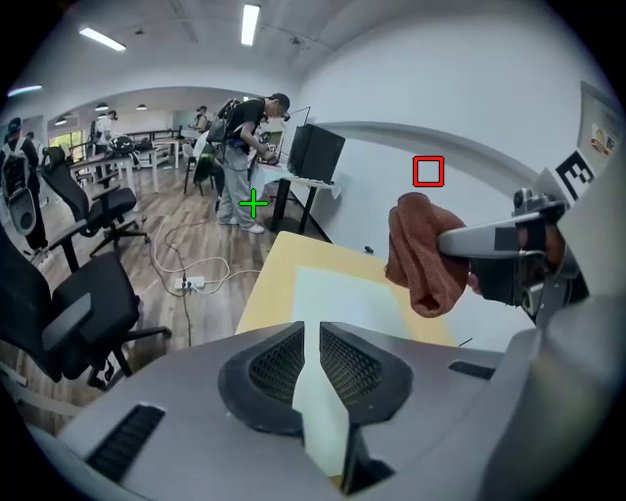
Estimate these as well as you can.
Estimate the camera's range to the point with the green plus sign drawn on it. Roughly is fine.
58 inches
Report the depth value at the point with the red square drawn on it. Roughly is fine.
34 inches
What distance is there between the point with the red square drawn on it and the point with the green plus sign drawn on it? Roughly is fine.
64 inches
